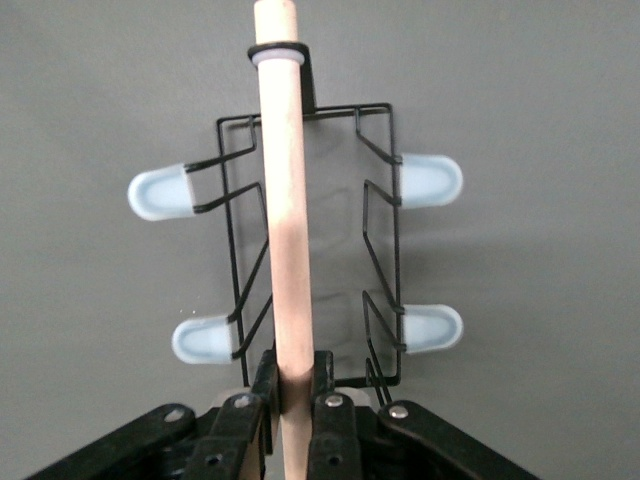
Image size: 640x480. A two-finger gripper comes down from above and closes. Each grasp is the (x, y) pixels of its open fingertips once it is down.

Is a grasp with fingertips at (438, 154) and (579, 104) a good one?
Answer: No

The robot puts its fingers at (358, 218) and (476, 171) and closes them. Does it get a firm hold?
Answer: Yes

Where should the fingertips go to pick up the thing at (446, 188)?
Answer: [[412, 226], [413, 137]]

